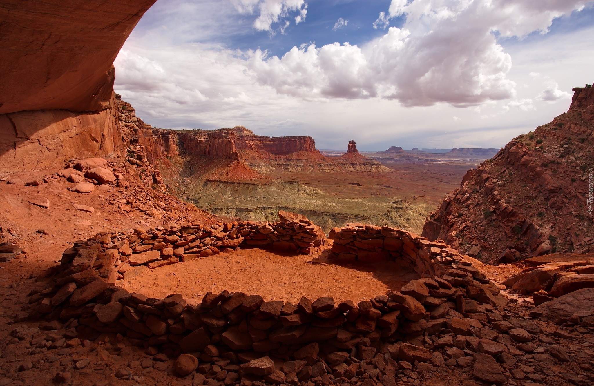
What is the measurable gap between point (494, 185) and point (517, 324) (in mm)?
20527

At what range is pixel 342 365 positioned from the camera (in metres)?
4.53

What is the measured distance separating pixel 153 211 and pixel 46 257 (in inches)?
250

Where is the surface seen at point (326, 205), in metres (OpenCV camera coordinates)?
(7.20, 3.01, 68.69)

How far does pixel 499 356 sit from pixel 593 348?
1278 mm

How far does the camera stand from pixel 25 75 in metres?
9.45

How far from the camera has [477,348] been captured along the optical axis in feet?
14.7

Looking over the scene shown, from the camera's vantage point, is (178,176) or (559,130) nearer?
(559,130)

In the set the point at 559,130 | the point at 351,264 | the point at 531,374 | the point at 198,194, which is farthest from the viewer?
the point at 198,194

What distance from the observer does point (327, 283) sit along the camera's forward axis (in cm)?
884

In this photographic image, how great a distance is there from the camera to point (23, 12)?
21.3 ft

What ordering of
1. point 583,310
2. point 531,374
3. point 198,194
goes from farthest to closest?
point 198,194
point 583,310
point 531,374

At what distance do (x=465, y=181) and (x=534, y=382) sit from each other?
91.0ft

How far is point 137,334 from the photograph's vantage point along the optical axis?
5320 millimetres

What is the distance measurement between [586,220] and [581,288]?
15.0 metres

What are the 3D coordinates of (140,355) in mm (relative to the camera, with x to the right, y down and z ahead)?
(-2758, 2871, 4953)

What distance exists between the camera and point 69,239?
1003 centimetres

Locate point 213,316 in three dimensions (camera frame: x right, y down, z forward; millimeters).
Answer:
(-1535, 2277, 5172)

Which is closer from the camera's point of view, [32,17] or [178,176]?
[32,17]

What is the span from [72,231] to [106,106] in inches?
382

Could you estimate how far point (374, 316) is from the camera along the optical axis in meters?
5.00

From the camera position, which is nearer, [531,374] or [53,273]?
[531,374]

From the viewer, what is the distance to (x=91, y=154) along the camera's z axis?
16188 mm
